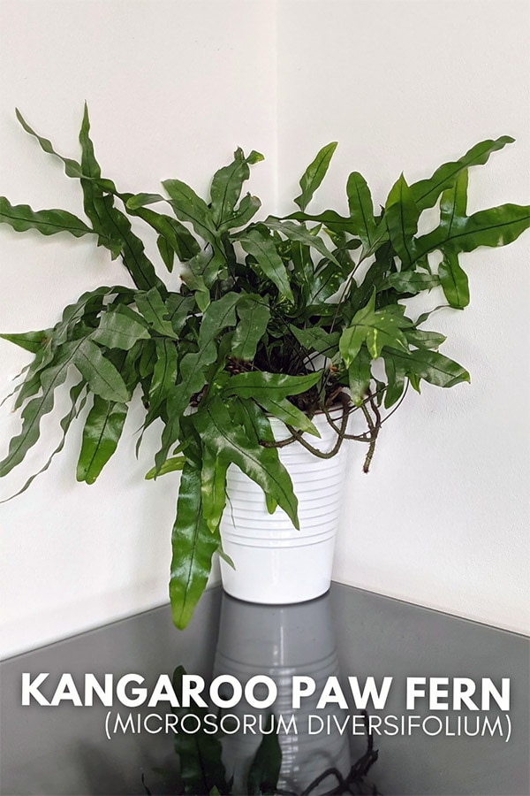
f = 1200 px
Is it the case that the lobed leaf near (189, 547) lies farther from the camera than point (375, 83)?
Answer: No
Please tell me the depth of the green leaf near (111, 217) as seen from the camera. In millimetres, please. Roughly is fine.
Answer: Around 1019 millimeters
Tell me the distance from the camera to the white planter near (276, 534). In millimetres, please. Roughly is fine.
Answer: Around 1074 millimeters
